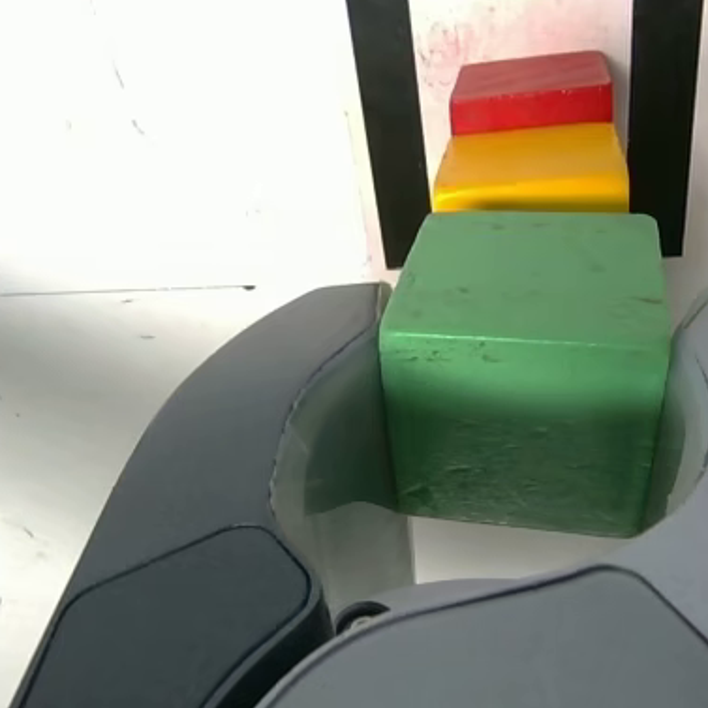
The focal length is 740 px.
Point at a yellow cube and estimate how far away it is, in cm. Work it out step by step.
Location: (569, 166)
Opposite edges: (440, 168), (626, 168)
Span in the image = 626 - 440 = 186 px
Actual span ~ 4.1 cm
Depth = focal length * actual span / span in the image = 740 * 4.1 / 186 = 16.3 cm
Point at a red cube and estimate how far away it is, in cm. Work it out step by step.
Location: (543, 91)
Opposite edges: (452, 99), (611, 85)
Span in the image = sqrt((611 - 452)**2 + (99 - 85)**2) = 160 px
Actual span ~ 3.8 cm
Depth = focal length * actual span / span in the image = 740 * 3.8 / 160 = 17.6 cm
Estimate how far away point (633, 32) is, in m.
0.202
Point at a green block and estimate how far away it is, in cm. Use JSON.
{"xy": [528, 322], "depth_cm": 10.3}
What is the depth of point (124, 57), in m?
0.230
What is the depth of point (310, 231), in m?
0.253
